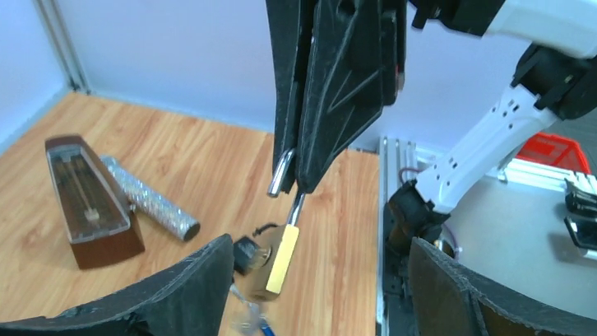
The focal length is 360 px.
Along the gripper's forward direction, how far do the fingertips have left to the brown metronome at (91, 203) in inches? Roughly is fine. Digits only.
8

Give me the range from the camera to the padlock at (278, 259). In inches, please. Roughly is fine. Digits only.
6

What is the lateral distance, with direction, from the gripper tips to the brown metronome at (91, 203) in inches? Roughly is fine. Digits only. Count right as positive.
-12

